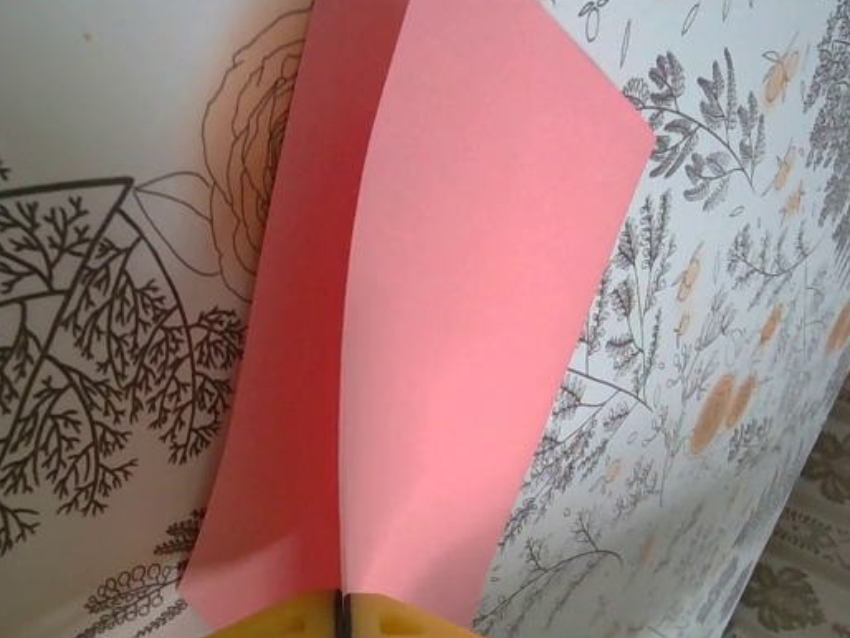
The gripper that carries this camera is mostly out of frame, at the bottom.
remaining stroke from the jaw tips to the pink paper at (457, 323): 4.3 cm
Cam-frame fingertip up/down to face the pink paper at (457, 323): Up
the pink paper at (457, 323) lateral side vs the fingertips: Right
